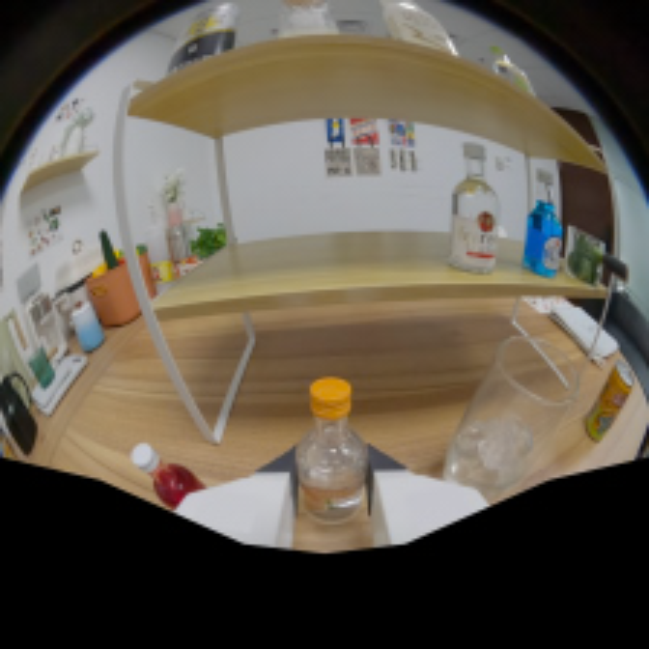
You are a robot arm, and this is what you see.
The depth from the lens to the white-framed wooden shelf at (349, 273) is 0.165 meters.
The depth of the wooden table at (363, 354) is 0.347 meters.
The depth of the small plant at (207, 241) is 1.181 meters.
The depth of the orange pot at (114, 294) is 0.450 meters.
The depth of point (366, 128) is 1.428 meters.
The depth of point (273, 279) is 0.168 meters.
